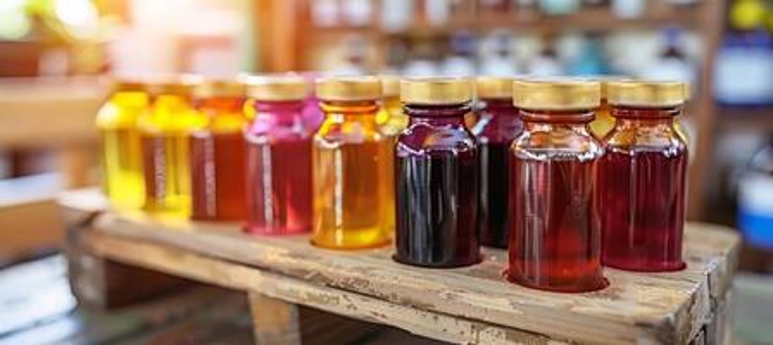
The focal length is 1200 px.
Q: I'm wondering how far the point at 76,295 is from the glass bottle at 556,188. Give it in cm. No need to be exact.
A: 25
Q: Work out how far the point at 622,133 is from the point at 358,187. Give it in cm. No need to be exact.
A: 9
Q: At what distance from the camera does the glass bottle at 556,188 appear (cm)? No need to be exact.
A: 36
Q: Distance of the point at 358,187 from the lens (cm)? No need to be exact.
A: 42
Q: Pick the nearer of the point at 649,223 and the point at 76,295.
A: point at 649,223
